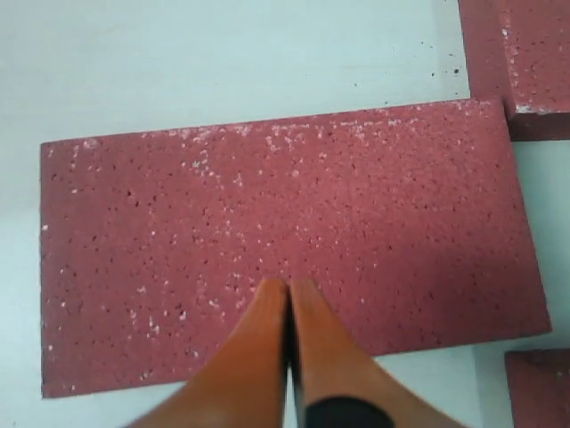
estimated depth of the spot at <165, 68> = 11.2 in.
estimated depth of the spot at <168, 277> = 8.3 in.
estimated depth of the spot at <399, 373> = 9.8 in.
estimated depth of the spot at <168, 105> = 10.9 in.
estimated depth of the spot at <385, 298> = 8.3 in.
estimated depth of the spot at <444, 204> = 8.7 in.
